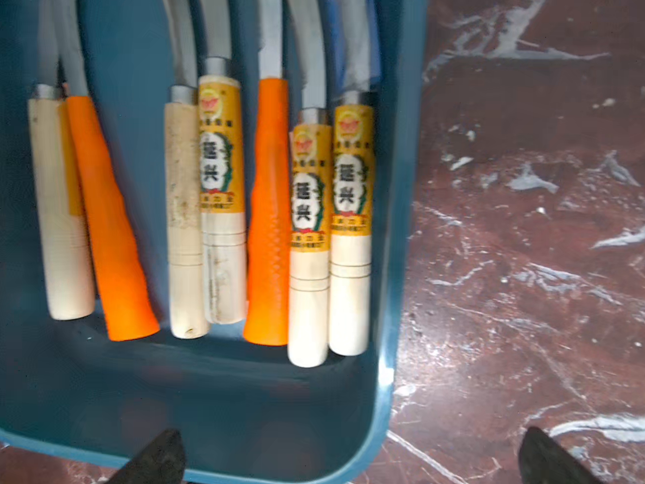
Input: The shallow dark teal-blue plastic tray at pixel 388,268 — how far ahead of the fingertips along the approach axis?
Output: 55 mm
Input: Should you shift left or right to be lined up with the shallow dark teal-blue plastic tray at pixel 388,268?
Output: right
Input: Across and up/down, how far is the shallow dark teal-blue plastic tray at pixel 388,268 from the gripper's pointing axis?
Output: right 14 mm, up 23 mm
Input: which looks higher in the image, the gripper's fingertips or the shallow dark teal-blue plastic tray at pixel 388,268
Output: the shallow dark teal-blue plastic tray at pixel 388,268
